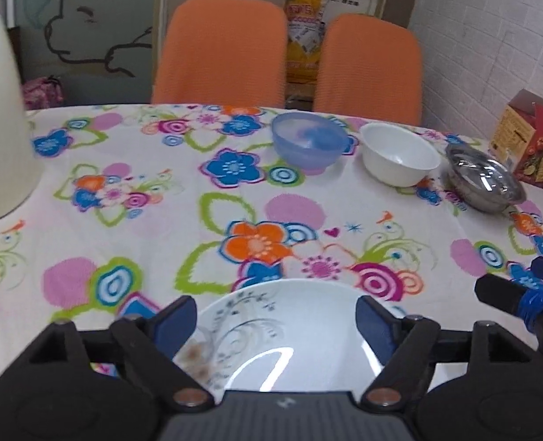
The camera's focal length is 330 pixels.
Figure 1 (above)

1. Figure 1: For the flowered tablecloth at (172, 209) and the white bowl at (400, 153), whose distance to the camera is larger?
white bowl
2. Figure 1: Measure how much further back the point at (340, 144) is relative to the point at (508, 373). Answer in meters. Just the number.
0.346
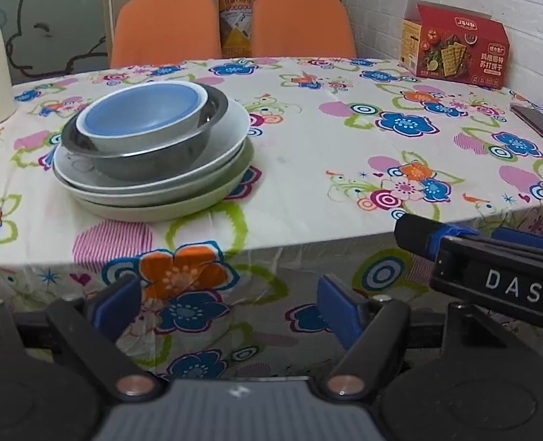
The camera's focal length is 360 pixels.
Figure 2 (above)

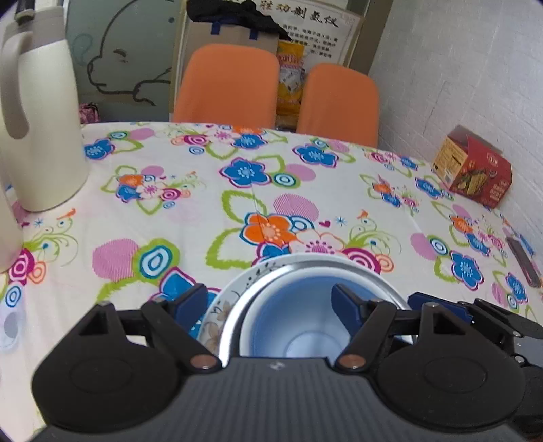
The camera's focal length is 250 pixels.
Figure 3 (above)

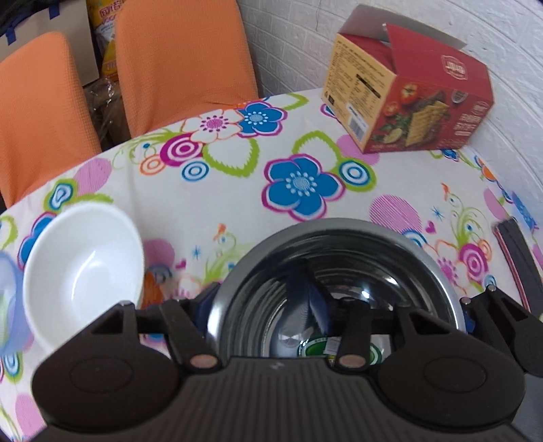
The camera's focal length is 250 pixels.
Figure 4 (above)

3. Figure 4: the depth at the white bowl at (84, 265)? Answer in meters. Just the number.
0.174
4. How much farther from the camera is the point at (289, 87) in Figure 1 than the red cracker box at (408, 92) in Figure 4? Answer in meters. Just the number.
0.954
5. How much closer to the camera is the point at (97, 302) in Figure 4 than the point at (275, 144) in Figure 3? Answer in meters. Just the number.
0.309
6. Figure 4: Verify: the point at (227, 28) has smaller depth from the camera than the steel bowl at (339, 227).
no
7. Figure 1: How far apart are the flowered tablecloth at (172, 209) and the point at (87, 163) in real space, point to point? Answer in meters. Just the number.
0.148
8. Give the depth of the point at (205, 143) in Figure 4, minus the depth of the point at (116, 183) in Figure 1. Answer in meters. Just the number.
-0.081
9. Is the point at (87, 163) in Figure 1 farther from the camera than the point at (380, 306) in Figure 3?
yes
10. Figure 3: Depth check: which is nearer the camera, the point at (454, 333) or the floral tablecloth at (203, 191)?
point at (454, 333)
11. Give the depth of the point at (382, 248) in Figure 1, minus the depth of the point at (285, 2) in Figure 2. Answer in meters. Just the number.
-0.729
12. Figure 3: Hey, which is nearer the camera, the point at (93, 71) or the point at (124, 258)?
point at (124, 258)
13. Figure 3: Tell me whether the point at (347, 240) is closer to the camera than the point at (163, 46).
yes
